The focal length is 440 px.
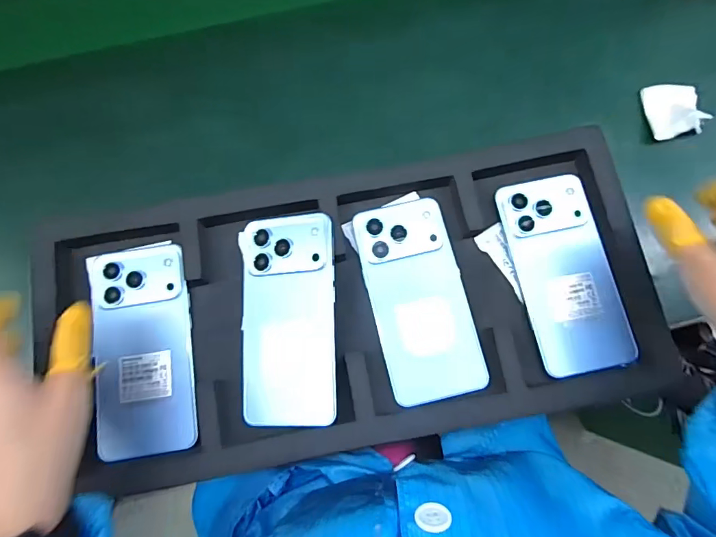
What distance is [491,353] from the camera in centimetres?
34.8

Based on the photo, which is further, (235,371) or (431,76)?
(431,76)

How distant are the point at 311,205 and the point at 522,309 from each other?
0.194 m

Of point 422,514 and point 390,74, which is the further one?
point 390,74

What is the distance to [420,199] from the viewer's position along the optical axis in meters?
0.383

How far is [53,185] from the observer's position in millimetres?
413

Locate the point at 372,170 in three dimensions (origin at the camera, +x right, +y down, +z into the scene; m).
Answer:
(0.013, -0.087, 0.392)

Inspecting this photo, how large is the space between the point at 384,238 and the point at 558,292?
0.150 metres

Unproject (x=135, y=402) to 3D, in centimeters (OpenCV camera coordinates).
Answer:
(-17.4, 10.5, 34.9)

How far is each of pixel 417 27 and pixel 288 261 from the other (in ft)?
0.901

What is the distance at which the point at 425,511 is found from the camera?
0.248 m

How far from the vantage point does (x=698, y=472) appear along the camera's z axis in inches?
11.32

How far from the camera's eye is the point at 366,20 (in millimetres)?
456

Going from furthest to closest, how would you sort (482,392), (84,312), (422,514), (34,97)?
1. (34,97)
2. (482,392)
3. (84,312)
4. (422,514)

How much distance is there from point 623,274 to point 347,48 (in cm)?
33.2

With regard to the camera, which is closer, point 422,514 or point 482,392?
point 422,514

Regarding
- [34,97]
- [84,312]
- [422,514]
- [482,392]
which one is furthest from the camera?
[34,97]

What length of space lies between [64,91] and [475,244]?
40.3cm

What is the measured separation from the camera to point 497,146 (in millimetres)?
386

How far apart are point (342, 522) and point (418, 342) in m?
0.145

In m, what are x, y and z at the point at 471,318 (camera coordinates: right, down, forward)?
(0.091, 0.041, 0.359)

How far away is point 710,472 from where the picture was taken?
0.280 metres

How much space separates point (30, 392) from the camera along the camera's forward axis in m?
0.259
